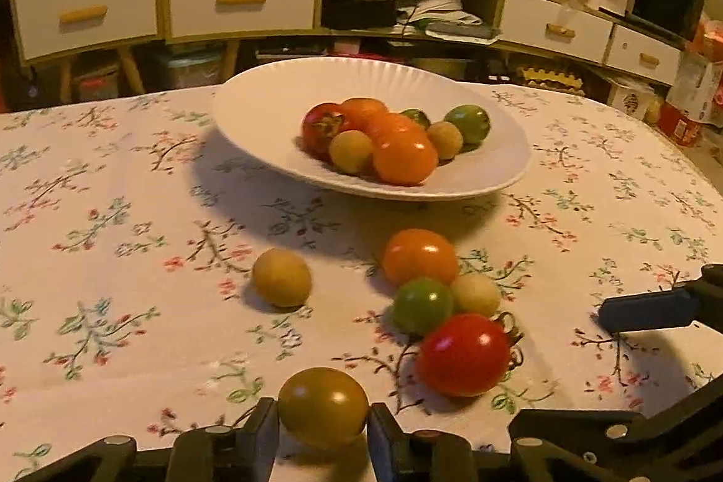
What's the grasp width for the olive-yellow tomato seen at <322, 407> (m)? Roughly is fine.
0.03
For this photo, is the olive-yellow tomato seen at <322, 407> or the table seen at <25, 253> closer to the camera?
olive-yellow tomato
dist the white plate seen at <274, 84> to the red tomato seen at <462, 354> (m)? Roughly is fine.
0.25
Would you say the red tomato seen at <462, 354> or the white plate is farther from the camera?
white plate
